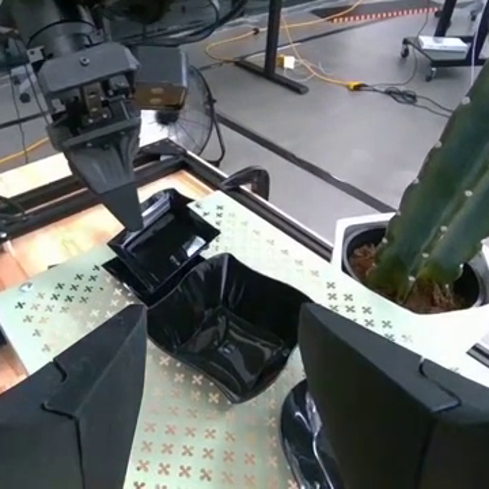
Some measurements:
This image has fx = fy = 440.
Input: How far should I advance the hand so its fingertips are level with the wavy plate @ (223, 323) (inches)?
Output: Close to 6.2 in.
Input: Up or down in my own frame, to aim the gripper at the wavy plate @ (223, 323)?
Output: Move the gripper down.
